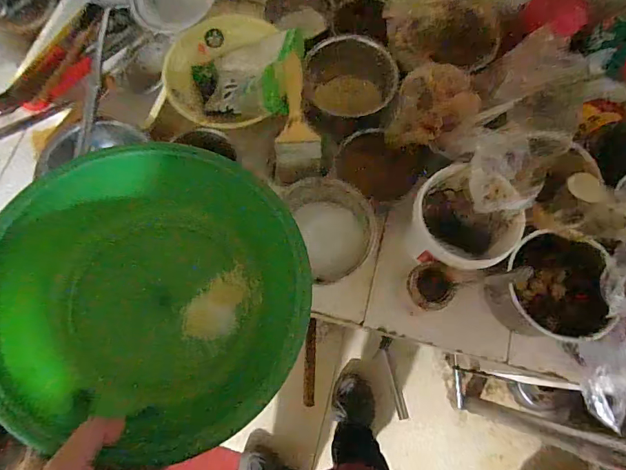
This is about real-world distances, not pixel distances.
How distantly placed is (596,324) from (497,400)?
2.475 feet

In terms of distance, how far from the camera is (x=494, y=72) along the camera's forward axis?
547 mm

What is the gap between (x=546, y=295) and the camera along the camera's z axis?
0.538 meters

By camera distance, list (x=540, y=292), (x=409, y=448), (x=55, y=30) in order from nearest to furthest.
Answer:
(x=540, y=292) → (x=55, y=30) → (x=409, y=448)

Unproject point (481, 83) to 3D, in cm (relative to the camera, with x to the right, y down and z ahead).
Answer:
(22.9, -20.6, 55.4)

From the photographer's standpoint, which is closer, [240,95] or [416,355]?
[240,95]

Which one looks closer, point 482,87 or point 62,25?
point 482,87

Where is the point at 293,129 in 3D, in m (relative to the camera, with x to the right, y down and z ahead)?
(-0.028, -0.152, 0.584)

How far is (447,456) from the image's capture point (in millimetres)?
1127

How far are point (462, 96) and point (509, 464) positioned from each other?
3.316 ft

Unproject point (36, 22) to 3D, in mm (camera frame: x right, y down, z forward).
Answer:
(-422, -326, 617)

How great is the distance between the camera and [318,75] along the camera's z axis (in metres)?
0.582

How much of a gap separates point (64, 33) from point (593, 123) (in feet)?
2.519

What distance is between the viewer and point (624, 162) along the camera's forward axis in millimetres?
535

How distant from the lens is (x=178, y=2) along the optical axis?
672 millimetres

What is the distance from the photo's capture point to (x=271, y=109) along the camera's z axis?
0.574 metres

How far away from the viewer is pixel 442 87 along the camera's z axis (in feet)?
1.830

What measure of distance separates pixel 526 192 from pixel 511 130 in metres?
0.092

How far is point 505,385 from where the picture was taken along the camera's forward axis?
1144 millimetres

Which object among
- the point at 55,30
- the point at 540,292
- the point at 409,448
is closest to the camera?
the point at 540,292

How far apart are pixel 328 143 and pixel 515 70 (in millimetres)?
264

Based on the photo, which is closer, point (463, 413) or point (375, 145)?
point (375, 145)

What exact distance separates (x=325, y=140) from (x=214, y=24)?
0.263 metres
